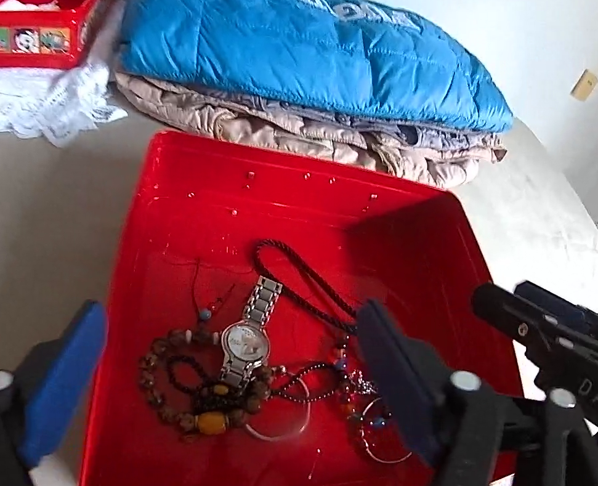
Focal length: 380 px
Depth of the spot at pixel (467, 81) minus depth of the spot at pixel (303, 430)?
How much farther the spot at pixel (467, 81) is than the spot at pixel (303, 430) from the camera: 0.193 m.
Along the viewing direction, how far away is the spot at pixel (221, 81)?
Seen from the camera, the spot at pixel (221, 81) lies at a depth of 0.315 m.
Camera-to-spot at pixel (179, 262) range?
The scene depth at the spot at pixel (179, 262) is 0.255 m.
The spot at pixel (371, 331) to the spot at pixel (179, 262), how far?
The vector from the spot at pixel (371, 331) to the spot at pixel (179, 262) has a length of 0.182 m.
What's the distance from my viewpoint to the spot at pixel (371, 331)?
Along the camera's viewing axis, the spot at pixel (371, 331) is 0.106 m out.
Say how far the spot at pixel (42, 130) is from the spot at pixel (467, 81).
The distance of the spot at pixel (42, 130) from the spot at pixel (467, 81) is about 0.473 m.
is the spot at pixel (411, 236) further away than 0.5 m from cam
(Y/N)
N
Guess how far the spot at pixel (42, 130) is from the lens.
The spot at pixel (42, 130) is at a depth of 0.267 m.
